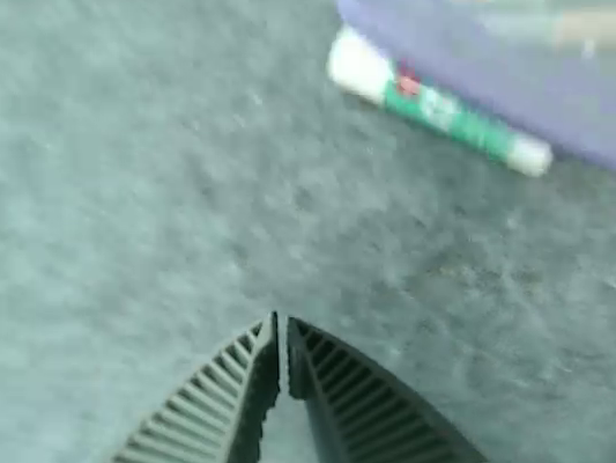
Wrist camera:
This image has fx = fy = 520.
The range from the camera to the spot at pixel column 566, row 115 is 19 cm.
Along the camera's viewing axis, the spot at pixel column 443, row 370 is 16 cm out.
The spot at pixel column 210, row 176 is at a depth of 19 cm.
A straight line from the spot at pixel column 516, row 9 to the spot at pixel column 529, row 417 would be 15 cm long.
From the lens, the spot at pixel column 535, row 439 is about 15 cm away.
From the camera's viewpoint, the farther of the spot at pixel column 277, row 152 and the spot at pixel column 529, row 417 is the spot at pixel column 277, row 152.
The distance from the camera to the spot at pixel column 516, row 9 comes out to 20 cm.
